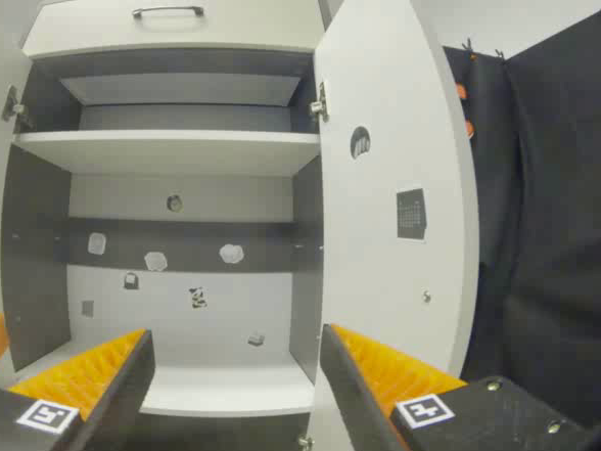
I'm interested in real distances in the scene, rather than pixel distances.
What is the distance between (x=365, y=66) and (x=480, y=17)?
142.9 centimetres

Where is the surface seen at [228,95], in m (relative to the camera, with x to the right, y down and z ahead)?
(-0.140, -0.300, 0.611)

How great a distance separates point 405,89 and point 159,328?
0.665m

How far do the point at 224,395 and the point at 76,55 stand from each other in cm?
66.5

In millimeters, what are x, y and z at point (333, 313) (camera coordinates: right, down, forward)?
(43, 120, 385)

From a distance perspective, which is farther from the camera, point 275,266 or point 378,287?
point 275,266

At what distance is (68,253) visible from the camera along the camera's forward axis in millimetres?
582

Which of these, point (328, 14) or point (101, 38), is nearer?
point (101, 38)

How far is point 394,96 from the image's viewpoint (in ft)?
0.834

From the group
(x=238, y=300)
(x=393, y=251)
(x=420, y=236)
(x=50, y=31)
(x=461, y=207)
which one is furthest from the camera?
(x=238, y=300)

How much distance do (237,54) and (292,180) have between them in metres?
0.342

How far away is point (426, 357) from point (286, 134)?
35.9 cm

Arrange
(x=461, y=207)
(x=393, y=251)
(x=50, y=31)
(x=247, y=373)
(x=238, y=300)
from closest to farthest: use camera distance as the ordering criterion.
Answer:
1. (x=461, y=207)
2. (x=393, y=251)
3. (x=50, y=31)
4. (x=247, y=373)
5. (x=238, y=300)

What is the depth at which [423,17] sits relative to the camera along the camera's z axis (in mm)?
199

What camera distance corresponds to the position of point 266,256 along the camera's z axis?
69.1cm

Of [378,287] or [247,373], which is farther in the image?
[247,373]

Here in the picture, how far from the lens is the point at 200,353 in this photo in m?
0.644

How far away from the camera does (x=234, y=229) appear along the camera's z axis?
26.70 inches

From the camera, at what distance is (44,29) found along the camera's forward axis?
0.322 m

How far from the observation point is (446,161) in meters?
0.201

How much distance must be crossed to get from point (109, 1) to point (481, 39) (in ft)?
4.842

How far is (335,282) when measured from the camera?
38.7 cm

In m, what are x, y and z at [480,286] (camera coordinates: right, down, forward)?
(0.556, 0.218, 0.888)
